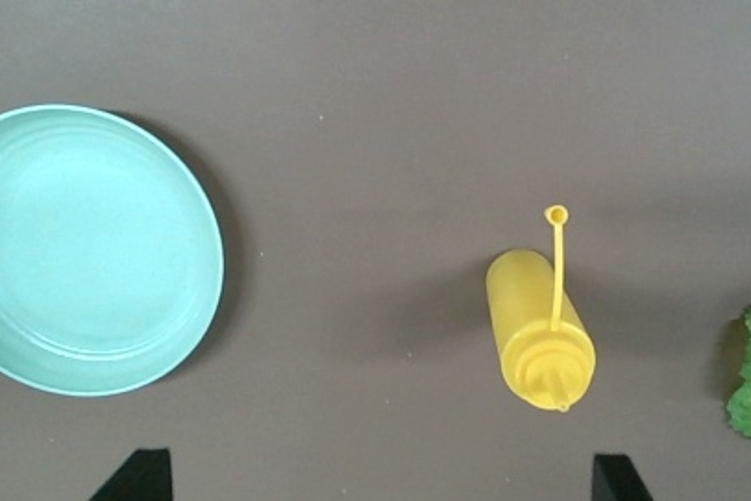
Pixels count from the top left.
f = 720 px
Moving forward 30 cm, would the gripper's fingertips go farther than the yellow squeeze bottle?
yep

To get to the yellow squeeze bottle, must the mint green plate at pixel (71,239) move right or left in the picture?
right

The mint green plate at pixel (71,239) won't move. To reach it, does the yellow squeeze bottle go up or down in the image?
up

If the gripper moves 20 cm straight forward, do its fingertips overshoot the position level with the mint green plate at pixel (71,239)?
nope

